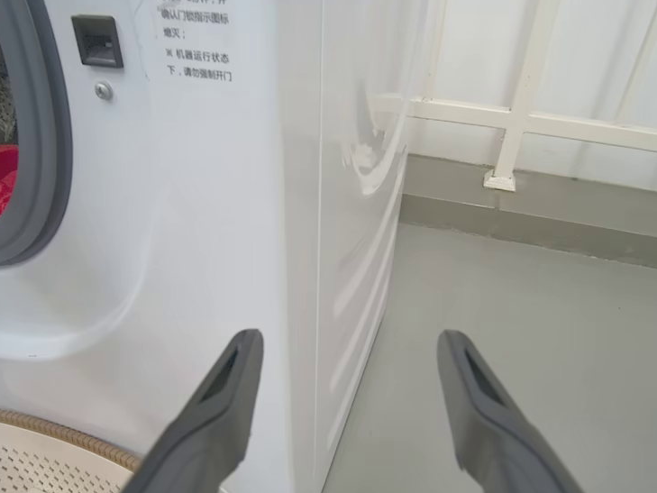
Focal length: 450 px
distance camera the spot at (177, 391)
A: 217 millimeters
B: 715 millimeters
C: 481 millimeters
D: 323 millimeters
-> D
what is distance of the spot at (321, 303) to the camera
A: 1409 millimeters
B: 322 millimeters
C: 674 millimeters
-> B
How far is the spot at (223, 395) from where the picture was taken?
A: 82 millimeters
B: 42 millimeters
C: 21 millimeters
-> A
Estimate the camera's range to the spot at (206, 157).
A: 217 millimeters
B: 385 millimeters
C: 683 millimeters
D: 1211 millimeters
-> A
Say the depth of the spot at (357, 357).
A: 2616 millimeters
B: 567 millimeters
C: 1217 millimeters
D: 5621 millimeters
-> B
Is the spot at (587, 89) in excess of 2000 millimeters from the lens?
A: Yes
B: No
-> B
